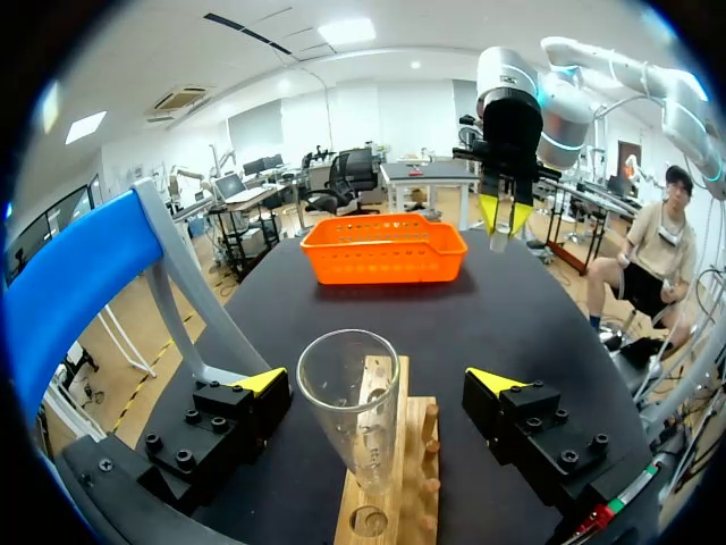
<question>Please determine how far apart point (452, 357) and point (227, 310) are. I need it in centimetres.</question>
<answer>About 40.8 cm, straight-line.</answer>
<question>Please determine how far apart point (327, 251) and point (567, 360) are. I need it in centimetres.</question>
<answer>About 41.8 cm, straight-line.</answer>
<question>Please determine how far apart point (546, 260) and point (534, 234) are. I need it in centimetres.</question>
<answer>About 85.3 cm, straight-line.</answer>
